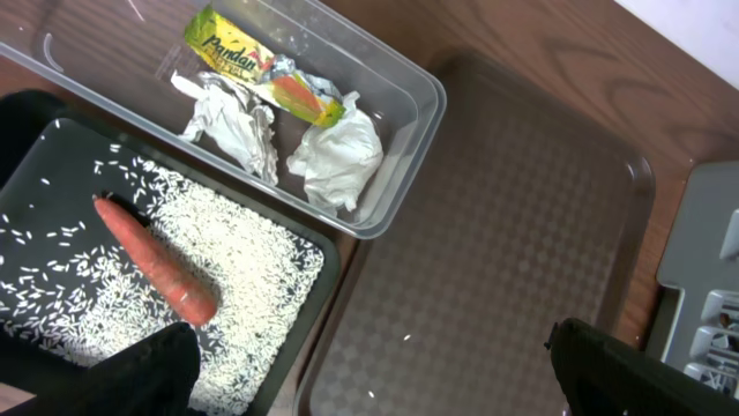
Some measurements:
hmm, the carrot seen at (188, 296)... left of my hand or right? Tell me briefly.
Answer:
left
hmm, the black tray seen at (35, 113)... left of my hand or right? Tell me briefly.
Answer:
left
Compute the up-down displacement of the black tray seen at (35, 113) from the gripper's pointing axis in the gripper frame. Answer in a sentence.
Answer:
The black tray seen at (35, 113) is 0.5 inches up.
How far forward of the tool tip is the black tray seen at (35, 113), along the tool axis? Answer in a sentence.
Answer:
I'd say 8.3 inches.
